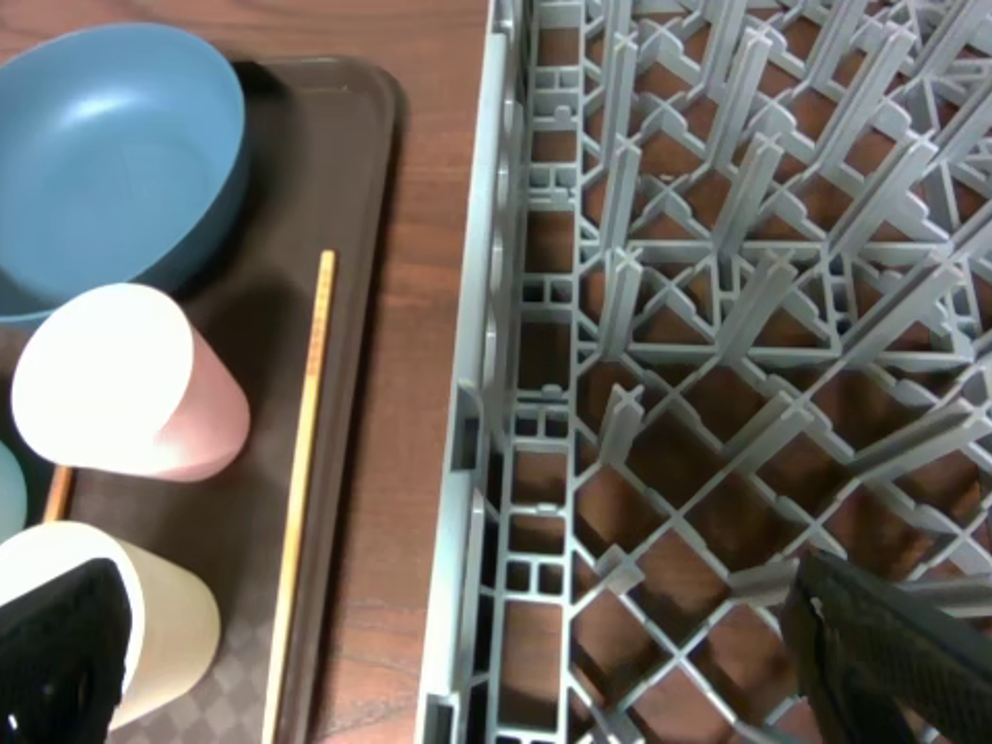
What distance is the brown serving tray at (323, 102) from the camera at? 412 millimeters.
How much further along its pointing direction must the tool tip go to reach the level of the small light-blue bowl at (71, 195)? 341 millimeters.
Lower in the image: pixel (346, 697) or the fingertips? Pixel (346, 697).
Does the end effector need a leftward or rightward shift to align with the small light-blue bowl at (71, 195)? Left.
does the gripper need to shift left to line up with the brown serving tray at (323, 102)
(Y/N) Y.
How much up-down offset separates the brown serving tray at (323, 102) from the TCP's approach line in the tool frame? 49 millimeters up.
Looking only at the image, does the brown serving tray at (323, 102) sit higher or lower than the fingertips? Higher.
